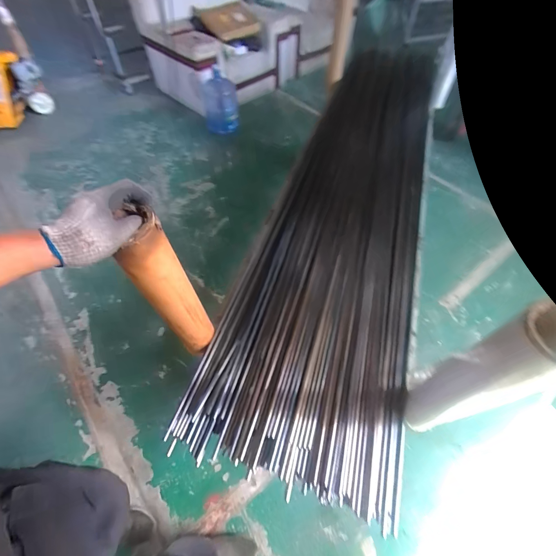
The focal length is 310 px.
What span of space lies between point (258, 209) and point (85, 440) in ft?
4.952

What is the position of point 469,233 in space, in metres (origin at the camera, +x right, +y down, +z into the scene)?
(1.208, -0.283, 1.928)

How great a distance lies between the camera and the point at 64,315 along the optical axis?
60.73 inches

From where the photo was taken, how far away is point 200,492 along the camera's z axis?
1.155 meters

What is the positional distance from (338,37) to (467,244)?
53.88 inches

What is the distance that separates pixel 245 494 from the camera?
115.1cm

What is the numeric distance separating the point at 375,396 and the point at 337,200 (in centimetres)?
68.1

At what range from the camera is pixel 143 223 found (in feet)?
1.576

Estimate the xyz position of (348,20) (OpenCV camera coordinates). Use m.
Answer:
(0.329, -1.196, 1.423)

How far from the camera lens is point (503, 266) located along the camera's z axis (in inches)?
63.17

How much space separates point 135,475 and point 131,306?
2.539 ft

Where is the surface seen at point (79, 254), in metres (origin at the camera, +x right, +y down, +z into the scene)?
(-0.270, -0.032, 0.415)

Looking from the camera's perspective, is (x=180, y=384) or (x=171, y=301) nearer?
(x=171, y=301)

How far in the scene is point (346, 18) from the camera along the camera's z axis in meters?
1.409

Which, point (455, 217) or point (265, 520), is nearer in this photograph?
point (265, 520)

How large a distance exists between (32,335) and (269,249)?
1.303 metres

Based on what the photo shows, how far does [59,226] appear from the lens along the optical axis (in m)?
0.407

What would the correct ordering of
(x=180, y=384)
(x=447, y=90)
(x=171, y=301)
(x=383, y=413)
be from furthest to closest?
(x=447, y=90)
(x=180, y=384)
(x=383, y=413)
(x=171, y=301)

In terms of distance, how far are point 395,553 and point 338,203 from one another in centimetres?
121.5

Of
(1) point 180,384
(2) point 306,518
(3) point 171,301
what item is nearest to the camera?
(3) point 171,301

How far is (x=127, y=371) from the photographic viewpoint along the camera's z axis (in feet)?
4.615

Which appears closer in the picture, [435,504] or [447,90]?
[435,504]

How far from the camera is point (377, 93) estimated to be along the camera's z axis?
5.150 ft
